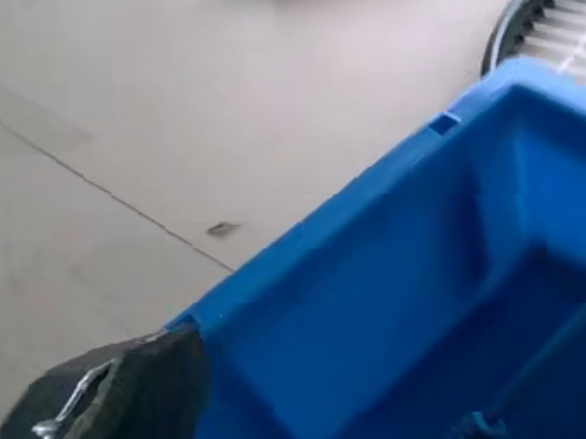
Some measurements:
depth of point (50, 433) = 6.7 cm
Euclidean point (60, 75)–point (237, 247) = 22.9 cm
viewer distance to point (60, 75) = 46.6 cm
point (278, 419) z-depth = 19.5 cm
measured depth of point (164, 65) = 43.7 cm
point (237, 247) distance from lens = 30.6 cm
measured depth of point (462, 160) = 20.1 cm
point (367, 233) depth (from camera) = 18.9 cm
